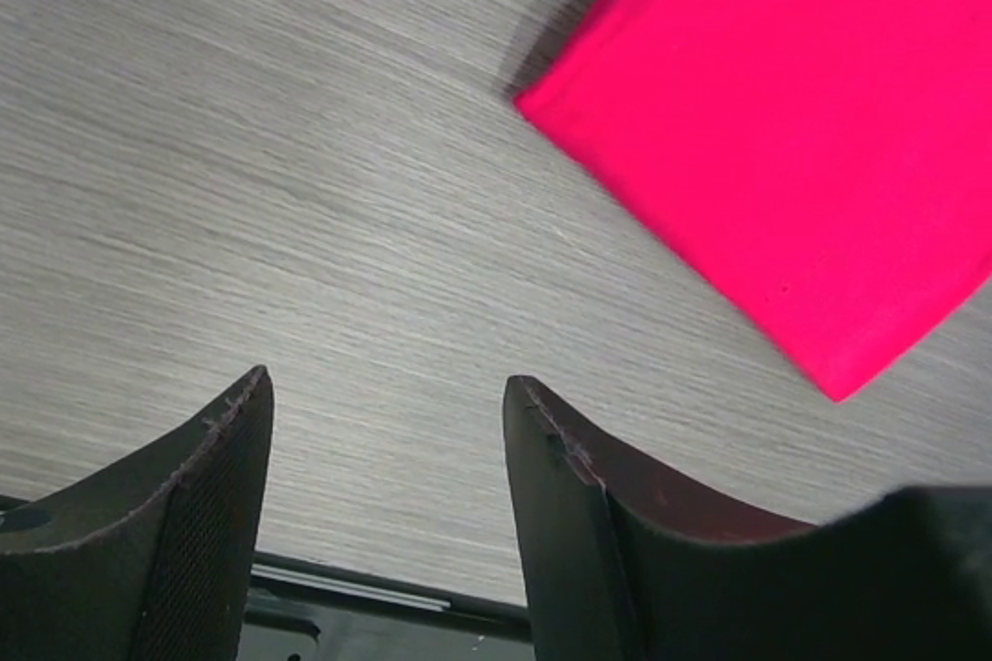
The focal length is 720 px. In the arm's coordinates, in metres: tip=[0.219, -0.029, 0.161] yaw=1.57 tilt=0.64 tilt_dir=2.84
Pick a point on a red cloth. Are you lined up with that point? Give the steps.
Red cloth: pixel (771, 83)
Going straight down, the gripper lands at: (318, 246)
Gap right in the image ≈ 0.178 m
Gap up in the image ≈ 0.064 m
Image right, in the arm's axes = (cos(yaw), sin(yaw)) = (cos(1.57), sin(1.57)) = (0.001, 1.000)
Image up, in the arm's axes = (-sin(yaw), cos(yaw)) = (-1.000, 0.001)
Move = gap right × image right + gap up × image up = 0.178 × (0.001, 1.000) + 0.064 × (-1.000, 0.001) = (-0.064, 0.178) m
Goal = tip + move = (0.219, -0.029) + (-0.064, 0.178) = (0.155, 0.149) m
Length of the move = √((-0.064)² + 0.178²) = 0.189 m
Lined up (within 0.02 m)? 0.189 ≥ 0.02, so no
